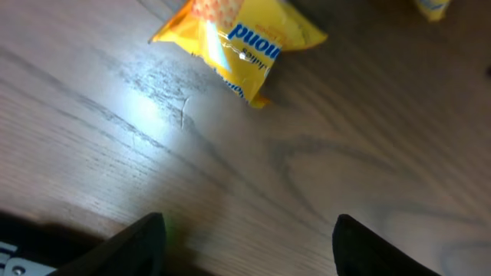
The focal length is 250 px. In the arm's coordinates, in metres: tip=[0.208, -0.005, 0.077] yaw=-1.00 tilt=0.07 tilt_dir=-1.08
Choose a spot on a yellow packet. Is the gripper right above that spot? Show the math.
Yellow packet: at (235, 31)
Spot straight below the gripper: (237, 128)
Error right in the image: about -0.001 m
Error up in the image: about 0.065 m
Image right, in the arm's axes = (cos(yaw), sin(yaw)) = (cos(-1.00), sin(-1.00)) = (0.540, -0.841)
Image up, in the arm's axes = (-sin(yaw), cos(yaw)) = (0.841, 0.540)
Move = error right * image right + error up * image up = -0.001 * (0.540, -0.841) + 0.065 * (0.841, 0.540) = (0.054, 0.036) m
Target = tip + move = (0.208, -0.005) + (0.054, 0.036) = (0.262, 0.031) m
Length of the move = sqrt(0.054^2 + 0.036^2) = 0.065 m
Lined up (within 0.02 m)? 0.065 >= 0.02, so no
